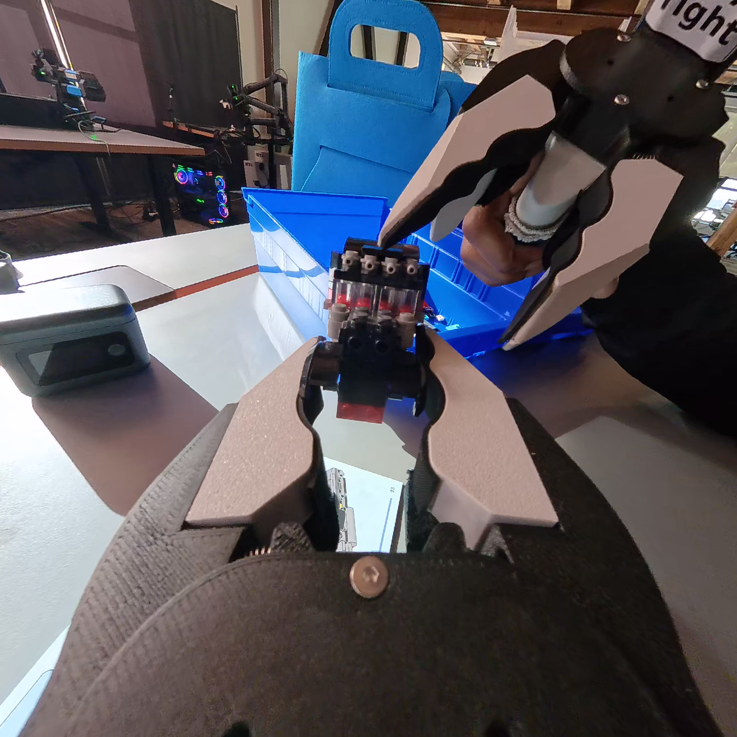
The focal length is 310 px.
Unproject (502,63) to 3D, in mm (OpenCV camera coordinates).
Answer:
(59, -135, 137)

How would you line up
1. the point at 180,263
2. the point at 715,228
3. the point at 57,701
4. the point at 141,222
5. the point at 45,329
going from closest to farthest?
the point at 57,701
the point at 45,329
the point at 180,263
the point at 141,222
the point at 715,228

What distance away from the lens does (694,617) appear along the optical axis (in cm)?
17.6

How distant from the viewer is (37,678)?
0.118 metres

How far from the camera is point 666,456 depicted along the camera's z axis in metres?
0.278

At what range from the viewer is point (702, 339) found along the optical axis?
0.247 metres

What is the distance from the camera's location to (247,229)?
22.76 inches

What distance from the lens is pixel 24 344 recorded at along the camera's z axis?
0.629 feet

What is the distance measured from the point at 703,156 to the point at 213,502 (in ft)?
0.706

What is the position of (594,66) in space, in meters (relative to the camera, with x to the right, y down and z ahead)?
(0.098, -0.131, 0.134)

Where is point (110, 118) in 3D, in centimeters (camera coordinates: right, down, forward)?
(-234.3, -227.3, 281.1)

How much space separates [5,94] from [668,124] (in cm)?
255.6

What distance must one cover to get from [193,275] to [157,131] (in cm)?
406.8

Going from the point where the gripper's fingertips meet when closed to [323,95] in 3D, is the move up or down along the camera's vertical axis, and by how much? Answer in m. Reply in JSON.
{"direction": "up", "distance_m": 0.436}

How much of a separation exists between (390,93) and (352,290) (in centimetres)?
53.6

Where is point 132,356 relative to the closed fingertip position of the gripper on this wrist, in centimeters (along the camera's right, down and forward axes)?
(-18.1, 0.7, 8.5)

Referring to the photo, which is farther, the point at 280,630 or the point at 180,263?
the point at 180,263

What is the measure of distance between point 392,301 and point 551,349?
371 millimetres

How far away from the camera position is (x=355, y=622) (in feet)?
0.149

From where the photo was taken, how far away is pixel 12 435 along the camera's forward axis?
192mm

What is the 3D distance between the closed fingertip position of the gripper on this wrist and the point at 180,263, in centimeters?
39.6

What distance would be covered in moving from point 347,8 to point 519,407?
24.56 inches

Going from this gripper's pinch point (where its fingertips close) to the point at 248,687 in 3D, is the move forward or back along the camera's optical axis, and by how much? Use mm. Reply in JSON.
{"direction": "back", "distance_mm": 113}

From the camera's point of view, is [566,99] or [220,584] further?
[566,99]

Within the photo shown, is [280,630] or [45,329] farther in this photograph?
[45,329]

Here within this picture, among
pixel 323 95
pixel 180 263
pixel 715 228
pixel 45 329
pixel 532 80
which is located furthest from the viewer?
pixel 715 228

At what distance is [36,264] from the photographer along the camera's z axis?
355mm
